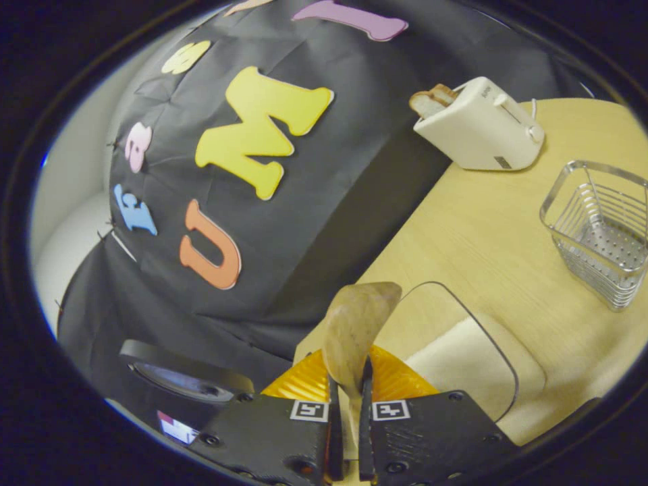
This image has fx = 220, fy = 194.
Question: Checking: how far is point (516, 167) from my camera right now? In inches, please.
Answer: 9.8 in

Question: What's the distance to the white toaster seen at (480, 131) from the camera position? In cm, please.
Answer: 23.9 cm

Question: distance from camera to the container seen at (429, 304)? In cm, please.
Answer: 31.7 cm

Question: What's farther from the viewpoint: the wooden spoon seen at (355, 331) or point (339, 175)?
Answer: point (339, 175)

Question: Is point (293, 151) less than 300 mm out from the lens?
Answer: no

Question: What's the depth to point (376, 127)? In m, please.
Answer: 0.448 m

